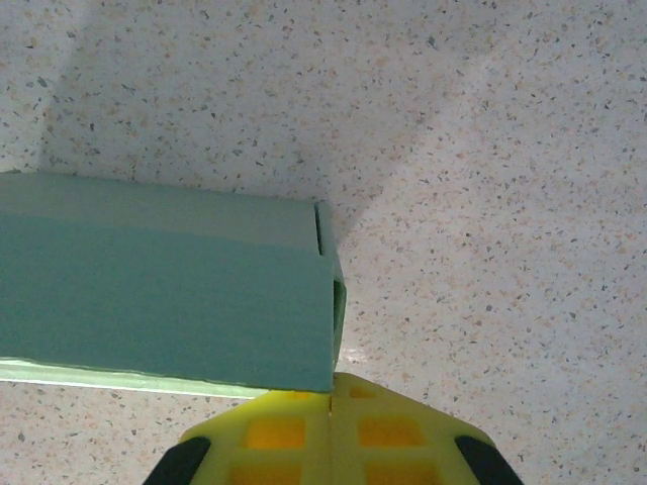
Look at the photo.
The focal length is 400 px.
Q: I'd like the distance from the camera to the spot at pixel (428, 367). Measure in mm. Tell me briefly.
A: Roughly 227 mm.
Q: From the camera's point of view, which is nearer: the spot at pixel (212, 258) or the spot at pixel (450, 71)? Tell me briefly.
A: The spot at pixel (212, 258), it seems.
Q: How far does the spot at pixel (558, 342) lie from the point of view of this shot? Measure in mm. Tell me briefly.
A: Roughly 228 mm from the viewpoint.
Q: If you stretched a string from the spot at pixel (212, 258) straight to the spot at pixel (290, 406), how long would it be? Measure in mm. Tell me briefly.
A: It comes to 37 mm.
Q: How much more depth does the spot at pixel (40, 101) have than the spot at pixel (290, 406)? Measure in mm. Tell me briefly.
A: That's about 116 mm.
Q: How far apart are the spot at pixel (558, 342) and the spot at pixel (450, 71) in real space, point to point? Measure in mm. Tell me briefly.
A: 164 mm or so.
Q: Report the depth value at the spot at pixel (479, 172). Measure in mm. Tell me briefly.
A: Depth: 208 mm.
